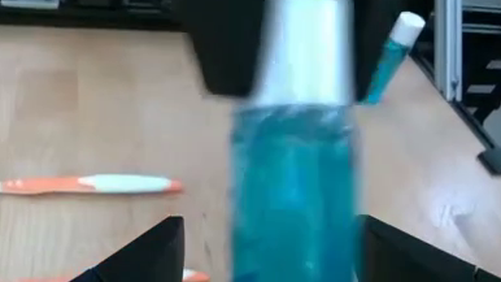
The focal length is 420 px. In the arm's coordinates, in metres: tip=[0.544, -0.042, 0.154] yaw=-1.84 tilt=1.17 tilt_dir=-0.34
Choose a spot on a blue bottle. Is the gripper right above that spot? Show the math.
Blue bottle: pixel (409, 24)
Where the gripper would land: (265, 229)
Offset right in the picture ≈ 0.156 m
Offset up in the picture ≈ 0.276 m
Picture right, in the arm's axes = (cos(yaw), sin(yaw)) = (cos(-1.84), sin(-1.84)) = (-0.266, -0.964)
Picture up, in the arm's axes = (-sin(yaw), cos(yaw)) = (0.964, -0.266)
Move = offset right · picture right + offset up · picture up = 0.156 · (-0.266, -0.964) + 0.276 · (0.964, -0.266) = (0.225, -0.224) m
Goal = tip + move = (0.544, -0.042) + (0.225, -0.224) = (0.769, -0.266) m
Length of the move = √(0.225² + (-0.224)²) = 0.317 m
Lined up (within 0.02 m)? 0.317 ≥ 0.02, so no
